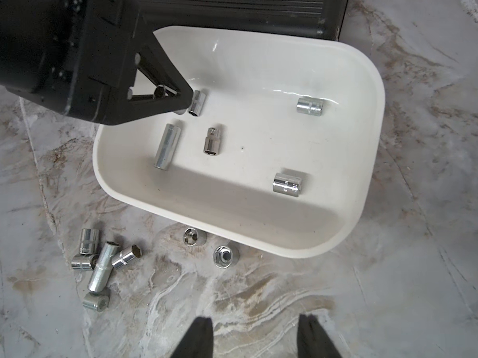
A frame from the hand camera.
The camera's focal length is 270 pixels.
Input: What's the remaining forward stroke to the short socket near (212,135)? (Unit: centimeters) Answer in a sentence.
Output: Along the gripper's pointing direction, the short socket near (212,135) lies ahead of the fingertips by 20.7 centimeters.
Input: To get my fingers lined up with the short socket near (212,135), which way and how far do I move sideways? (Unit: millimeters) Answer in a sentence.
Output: Relative to the jaws, the side-to-side position of the short socket near (212,135) is 48 millimeters to the left.
